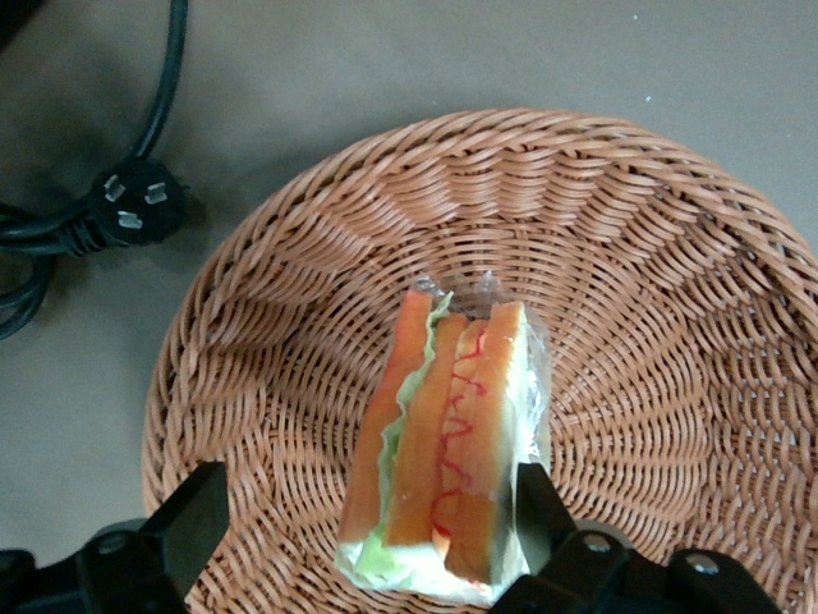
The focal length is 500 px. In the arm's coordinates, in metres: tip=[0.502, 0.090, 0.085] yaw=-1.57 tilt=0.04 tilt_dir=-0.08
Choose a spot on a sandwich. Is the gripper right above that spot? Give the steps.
Sandwich: at (427, 517)
Going straight down, the gripper lands at: (375, 472)
Offset right in the picture: about 0.016 m
Offset up in the picture: about 0.006 m (as if seen from straight overhead; perspective puts the point's pixel below the landing spot)
Picture right, in the arm's axes = (cos(yaw), sin(yaw)) = (cos(-1.57), sin(-1.57)) = (0.001, -1.000)
Picture up, in the arm's axes = (-sin(yaw), cos(yaw)) = (1.000, 0.001)
Move = offset right * picture right + offset up * picture up = 0.016 * (0.001, -1.000) + 0.006 * (1.000, 0.001) = (0.006, -0.016) m
Goal = tip + move = (0.502, 0.090) + (0.006, -0.016) = (0.508, 0.074) m
Length of the move = sqrt(0.006^2 + (-0.016)^2) = 0.017 m
Lined up (within 0.02 m)? 0.017 < 0.02, so yes
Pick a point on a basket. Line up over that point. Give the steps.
Basket: at (671, 284)
Going straight down, the gripper lands at: (375, 472)
Offset right in the picture: about 0.131 m
Offset up in the picture: about 0.057 m
Picture right, in the arm's axes = (cos(yaw), sin(yaw)) = (cos(-1.57), sin(-1.57)) = (0.001, -1.000)
Picture up, in the arm's axes = (-sin(yaw), cos(yaw)) = (1.000, 0.001)
Move = offset right * picture right + offset up * picture up = 0.131 * (0.001, -1.000) + 0.057 * (1.000, 0.001) = (0.057, -0.131) m
Goal = tip + move = (0.502, 0.090) + (0.057, -0.131) = (0.559, -0.041) m
Length of the move = sqrt(0.057^2 + (-0.131)^2) = 0.143 m
Lined up before moving (within 0.02 m)? 0.143 >= 0.02, so no
